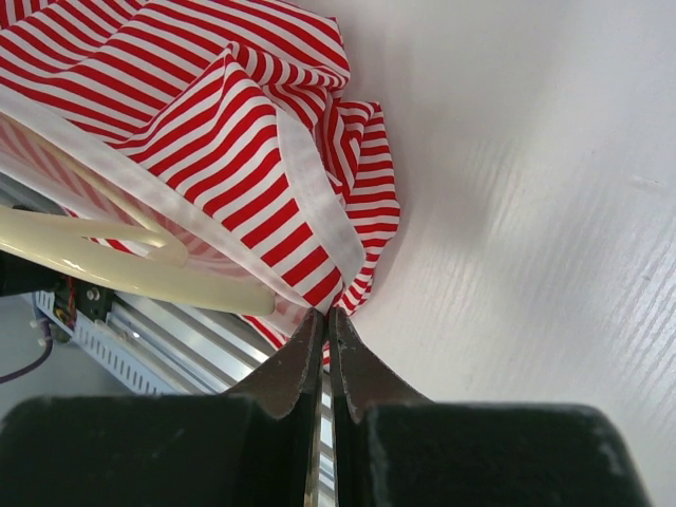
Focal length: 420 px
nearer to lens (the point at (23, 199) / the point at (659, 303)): the point at (659, 303)
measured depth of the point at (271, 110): 5.8 inches
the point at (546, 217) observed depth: 8.5 inches
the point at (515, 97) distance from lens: 8.5 inches
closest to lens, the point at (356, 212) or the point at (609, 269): the point at (609, 269)
